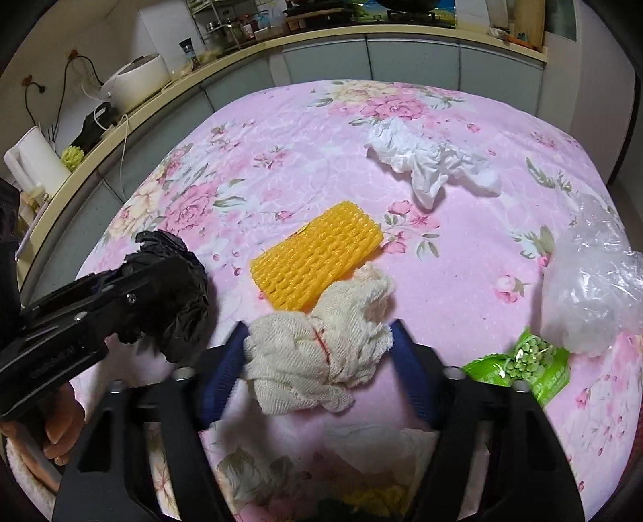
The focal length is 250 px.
Estimate the distance between the camera and point (x=509, y=302). -> 4.5 inches
Would you say point (x=340, y=322) sits under 3.1 inches away from the camera? Reply YES or NO. -> NO
Distance from camera to point (x=315, y=171) minus distance to point (x=303, y=249): what is it? -> 2.6 inches
Could you tell me how far apart point (x=303, y=236) and point (x=315, y=171) really are? -> 3.6 inches
What's the camera's distance to point (x=303, y=236)? -> 5.9 inches
Less than 9 inches between the lens and point (x=408, y=287)? Reply YES or NO. -> YES
Guess how far point (x=494, y=141) is from the lens. -> 7.5 inches
